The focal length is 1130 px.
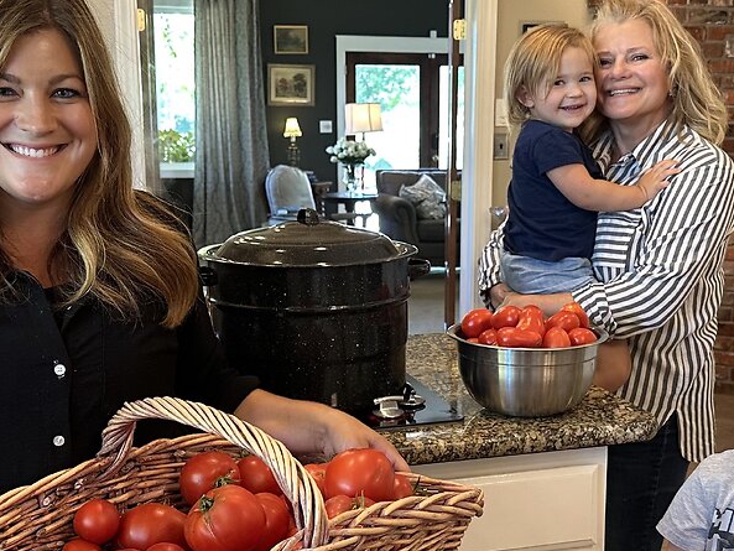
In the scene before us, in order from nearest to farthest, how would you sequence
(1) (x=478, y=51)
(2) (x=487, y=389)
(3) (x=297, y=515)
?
(3) (x=297, y=515), (2) (x=487, y=389), (1) (x=478, y=51)

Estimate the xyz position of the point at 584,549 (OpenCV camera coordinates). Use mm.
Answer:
(378, 475, 1944)

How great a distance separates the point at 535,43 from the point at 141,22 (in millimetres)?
3139

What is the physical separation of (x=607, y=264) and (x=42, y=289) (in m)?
1.21

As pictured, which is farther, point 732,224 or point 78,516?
point 732,224

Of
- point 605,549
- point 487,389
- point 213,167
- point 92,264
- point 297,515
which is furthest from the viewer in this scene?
point 213,167

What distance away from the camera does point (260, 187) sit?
1018cm

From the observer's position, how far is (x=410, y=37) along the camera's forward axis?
10869 millimetres

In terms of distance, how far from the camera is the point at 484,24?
5283 millimetres

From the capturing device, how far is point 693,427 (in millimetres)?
2212

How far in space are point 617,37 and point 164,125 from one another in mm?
8119

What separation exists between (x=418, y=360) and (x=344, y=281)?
636 millimetres

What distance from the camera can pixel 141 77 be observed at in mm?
5113

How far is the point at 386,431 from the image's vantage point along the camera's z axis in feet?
6.10

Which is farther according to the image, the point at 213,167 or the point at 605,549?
the point at 213,167

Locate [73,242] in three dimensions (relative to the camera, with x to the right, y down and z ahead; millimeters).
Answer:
(-359, -40, 1404)

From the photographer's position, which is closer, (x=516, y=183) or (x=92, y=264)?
(x=92, y=264)

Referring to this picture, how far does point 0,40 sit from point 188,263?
0.37m

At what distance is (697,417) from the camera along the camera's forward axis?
7.27ft

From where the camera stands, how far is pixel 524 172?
92.5 inches

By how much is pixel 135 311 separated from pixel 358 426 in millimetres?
328

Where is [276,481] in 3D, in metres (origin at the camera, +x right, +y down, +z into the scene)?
(-0.10, 0.22, 1.23)

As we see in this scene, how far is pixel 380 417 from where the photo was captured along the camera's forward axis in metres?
1.90
